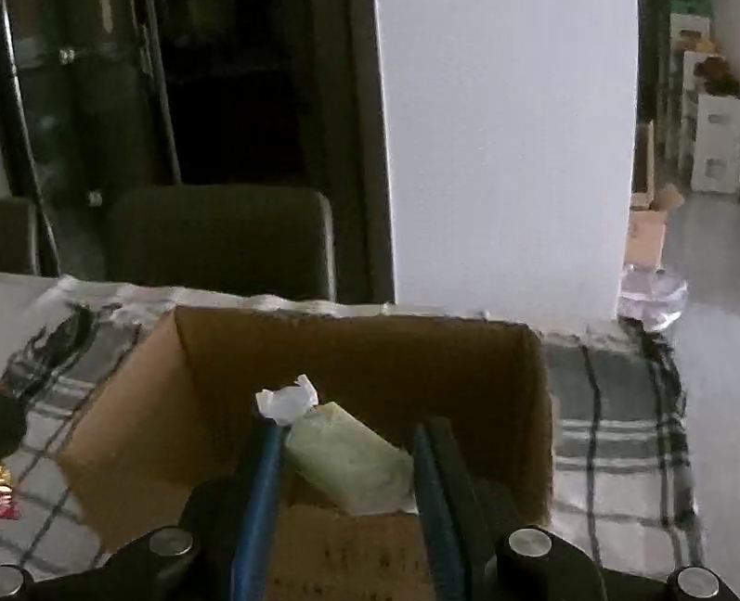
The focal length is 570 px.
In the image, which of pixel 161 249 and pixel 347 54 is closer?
pixel 161 249

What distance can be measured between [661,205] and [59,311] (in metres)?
1.72

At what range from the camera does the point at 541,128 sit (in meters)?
1.24

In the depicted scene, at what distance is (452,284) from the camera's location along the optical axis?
1.49 metres

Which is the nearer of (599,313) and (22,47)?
(599,313)

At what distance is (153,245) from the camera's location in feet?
2.59

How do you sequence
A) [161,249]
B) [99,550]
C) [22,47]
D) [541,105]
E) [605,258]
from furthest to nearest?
1. [22,47]
2. [605,258]
3. [541,105]
4. [161,249]
5. [99,550]

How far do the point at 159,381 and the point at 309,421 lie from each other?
238 mm

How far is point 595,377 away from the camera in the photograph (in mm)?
505

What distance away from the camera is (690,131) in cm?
300.5

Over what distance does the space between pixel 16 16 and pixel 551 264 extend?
190.7 cm

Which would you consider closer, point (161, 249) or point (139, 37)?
point (161, 249)

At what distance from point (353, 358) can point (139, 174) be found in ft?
5.31

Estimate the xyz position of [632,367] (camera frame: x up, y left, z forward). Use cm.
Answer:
(-6.5, -24.9, 50.1)

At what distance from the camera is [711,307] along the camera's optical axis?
191.5cm

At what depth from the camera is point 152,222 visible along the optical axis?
793 millimetres

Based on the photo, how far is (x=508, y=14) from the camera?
112.8 cm

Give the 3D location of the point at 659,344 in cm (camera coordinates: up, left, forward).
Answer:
(-4.6, -29.3, 52.6)

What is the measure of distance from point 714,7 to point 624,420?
3794 millimetres

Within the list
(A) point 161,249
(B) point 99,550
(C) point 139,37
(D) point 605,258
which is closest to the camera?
(B) point 99,550

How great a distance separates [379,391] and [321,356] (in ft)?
0.14

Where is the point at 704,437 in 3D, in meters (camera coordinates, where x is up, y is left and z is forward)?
(-0.384, -0.924, 1.359)

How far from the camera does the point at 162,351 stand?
351 millimetres
